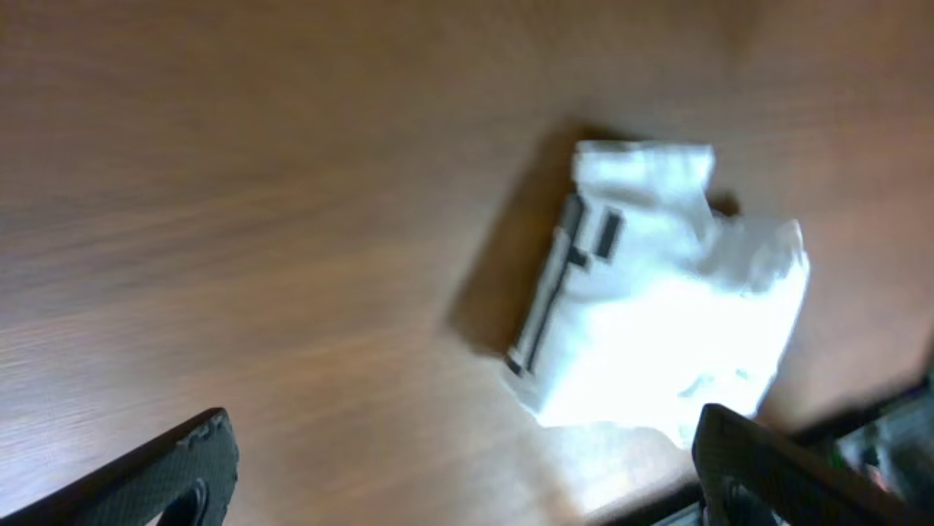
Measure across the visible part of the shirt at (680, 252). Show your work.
Real span ≈ 17.8 cm
Edges: (621, 426), (713, 156)
Span in the image = √((713 − 621)² + (426 − 156)²) = 285 px
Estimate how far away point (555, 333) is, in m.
0.256
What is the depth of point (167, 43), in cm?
17.7
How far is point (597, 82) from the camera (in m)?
0.250
